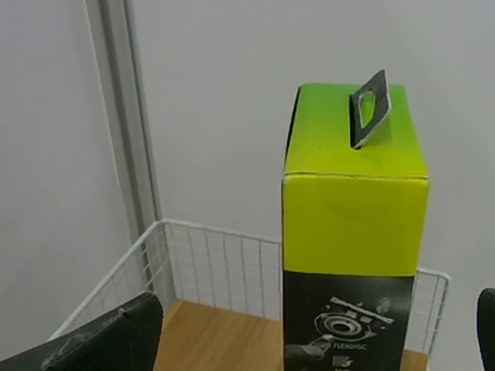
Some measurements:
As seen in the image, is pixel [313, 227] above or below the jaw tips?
Pixel [313, 227] appears above the jaw tips in the image.
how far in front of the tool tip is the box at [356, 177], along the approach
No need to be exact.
Still 6 centimeters.
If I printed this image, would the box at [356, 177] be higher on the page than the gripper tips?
Yes.
